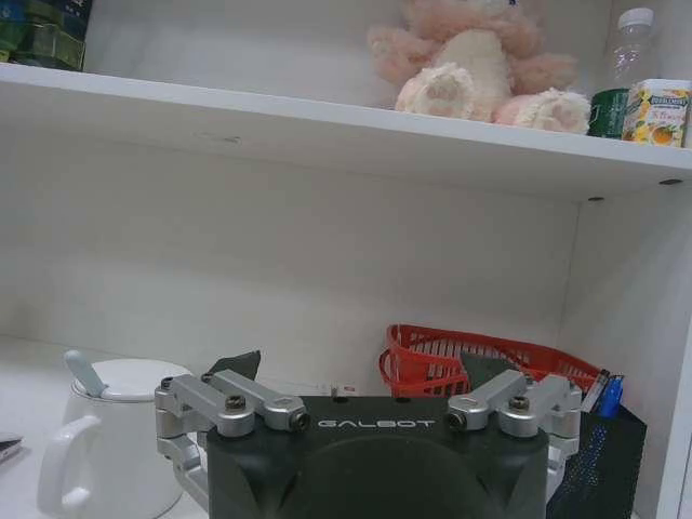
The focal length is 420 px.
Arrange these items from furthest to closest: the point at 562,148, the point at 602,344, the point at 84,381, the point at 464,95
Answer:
the point at 602,344 → the point at 464,95 → the point at 562,148 → the point at 84,381

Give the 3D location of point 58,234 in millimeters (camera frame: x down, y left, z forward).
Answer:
(-46, 439, 655)

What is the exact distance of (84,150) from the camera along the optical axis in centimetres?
64.8

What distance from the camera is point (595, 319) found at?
0.529 metres

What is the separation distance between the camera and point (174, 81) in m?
0.637

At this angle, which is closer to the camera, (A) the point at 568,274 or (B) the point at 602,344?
(B) the point at 602,344

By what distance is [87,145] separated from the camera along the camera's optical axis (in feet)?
2.124

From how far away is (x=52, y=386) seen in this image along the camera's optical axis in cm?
50.3

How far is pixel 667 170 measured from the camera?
0.384 meters

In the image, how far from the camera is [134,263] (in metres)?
0.648

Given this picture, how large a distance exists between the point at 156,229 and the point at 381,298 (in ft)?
1.170

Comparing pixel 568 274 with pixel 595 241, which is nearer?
pixel 595 241

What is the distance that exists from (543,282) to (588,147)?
11.03 inches

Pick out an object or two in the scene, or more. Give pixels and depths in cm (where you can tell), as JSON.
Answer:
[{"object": "red basket", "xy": [423, 374], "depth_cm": 45.2}, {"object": "black mesh holder", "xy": [599, 443]}]

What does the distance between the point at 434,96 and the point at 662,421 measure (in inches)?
14.73

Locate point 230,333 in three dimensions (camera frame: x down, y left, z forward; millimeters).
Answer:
(107, 166, 640)

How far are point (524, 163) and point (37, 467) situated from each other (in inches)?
20.56

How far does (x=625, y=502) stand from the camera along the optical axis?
1.119 ft
